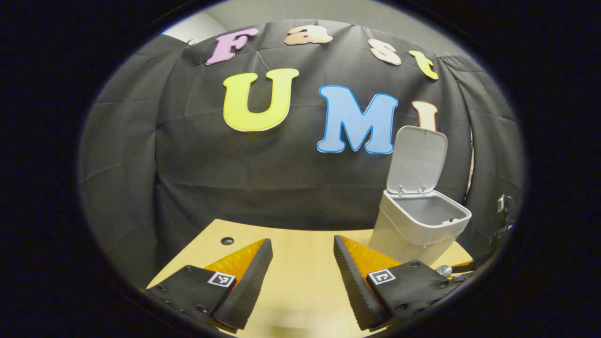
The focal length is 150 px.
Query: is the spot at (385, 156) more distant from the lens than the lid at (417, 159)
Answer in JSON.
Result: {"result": true}
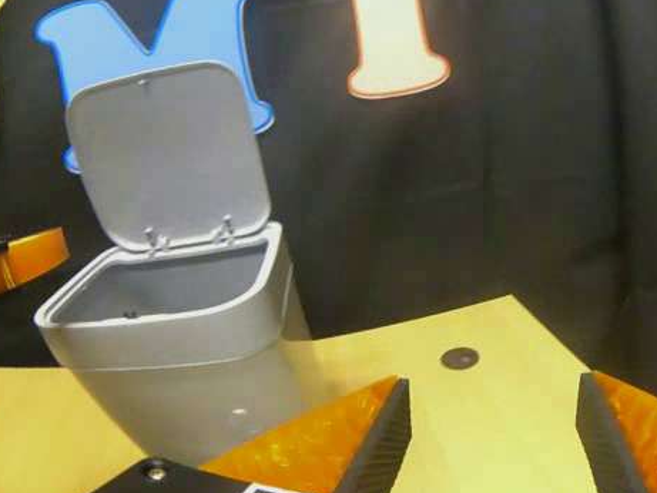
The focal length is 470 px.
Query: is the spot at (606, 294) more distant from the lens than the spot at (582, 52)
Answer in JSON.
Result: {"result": true}
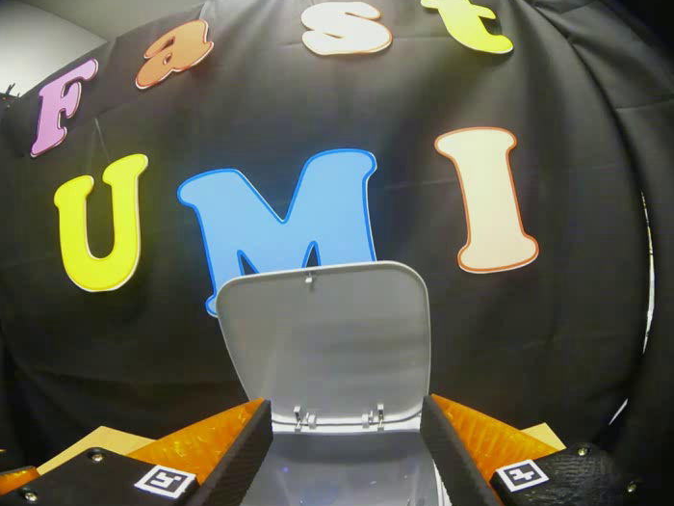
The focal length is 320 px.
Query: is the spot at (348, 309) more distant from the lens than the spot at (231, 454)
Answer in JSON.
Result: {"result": true}
